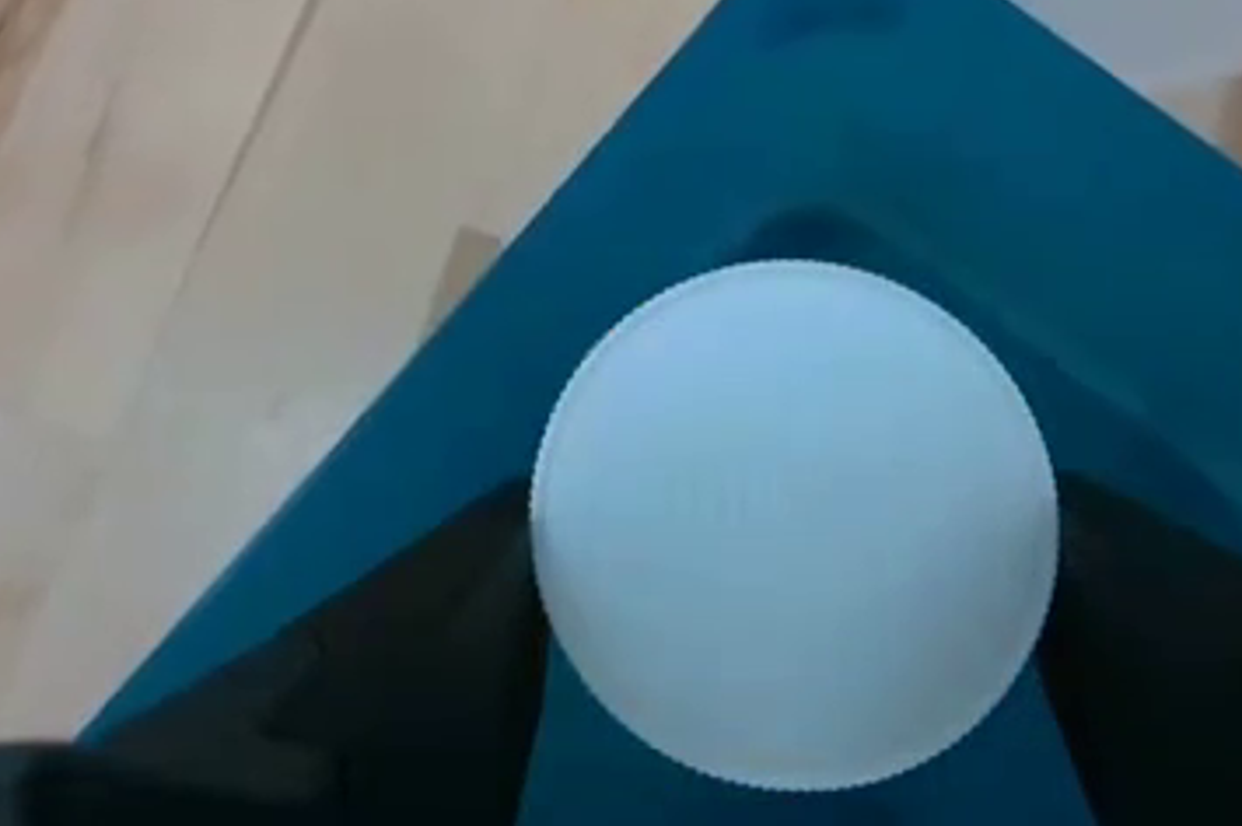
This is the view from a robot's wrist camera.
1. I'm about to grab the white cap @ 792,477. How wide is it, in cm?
Approximately 4.3 centimeters.
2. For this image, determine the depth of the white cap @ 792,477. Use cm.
It's 9.5 centimeters away.
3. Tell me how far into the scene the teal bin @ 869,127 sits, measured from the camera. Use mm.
Roughly 178 millimeters from the viewpoint.
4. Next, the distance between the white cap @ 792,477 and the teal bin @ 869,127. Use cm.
It's about 9.5 centimeters.
